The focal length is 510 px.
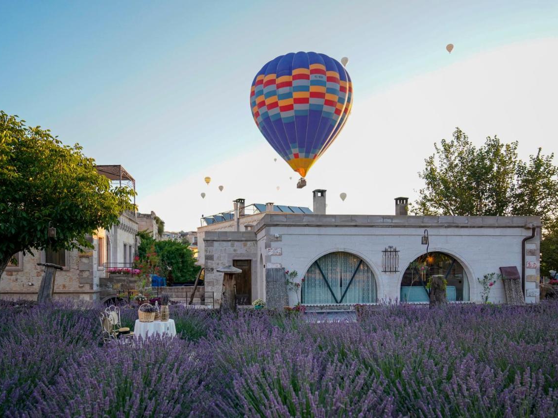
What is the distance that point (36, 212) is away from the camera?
12.4 m

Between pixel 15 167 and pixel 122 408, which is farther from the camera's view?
pixel 15 167

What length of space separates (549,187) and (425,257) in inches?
509

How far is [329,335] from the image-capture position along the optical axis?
5362mm

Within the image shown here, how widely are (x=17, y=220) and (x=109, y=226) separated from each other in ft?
7.21

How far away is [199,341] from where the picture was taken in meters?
5.95

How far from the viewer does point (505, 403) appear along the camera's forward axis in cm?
276

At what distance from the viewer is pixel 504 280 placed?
1477 cm

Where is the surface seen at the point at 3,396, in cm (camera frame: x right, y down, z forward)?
(-178, 121, 332)

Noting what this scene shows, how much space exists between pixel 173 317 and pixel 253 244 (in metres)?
8.72

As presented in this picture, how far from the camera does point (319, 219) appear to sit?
46.8ft

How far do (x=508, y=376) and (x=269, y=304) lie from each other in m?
9.54

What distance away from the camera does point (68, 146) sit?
13.2 metres

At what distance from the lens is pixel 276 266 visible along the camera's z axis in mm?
13939

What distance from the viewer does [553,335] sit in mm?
5043

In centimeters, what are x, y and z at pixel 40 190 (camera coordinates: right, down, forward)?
(-583, -46, 1257)

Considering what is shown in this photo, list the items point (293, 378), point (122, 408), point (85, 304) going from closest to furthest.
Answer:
point (122, 408), point (293, 378), point (85, 304)

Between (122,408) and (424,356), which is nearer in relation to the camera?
(122,408)

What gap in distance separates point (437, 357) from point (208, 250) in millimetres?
13398

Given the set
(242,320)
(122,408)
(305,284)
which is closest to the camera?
(122,408)

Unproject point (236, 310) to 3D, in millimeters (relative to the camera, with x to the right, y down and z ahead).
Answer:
(-785, 1886, 9555)

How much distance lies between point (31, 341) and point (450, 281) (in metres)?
12.5

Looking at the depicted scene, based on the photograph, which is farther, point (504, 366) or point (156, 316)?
point (156, 316)
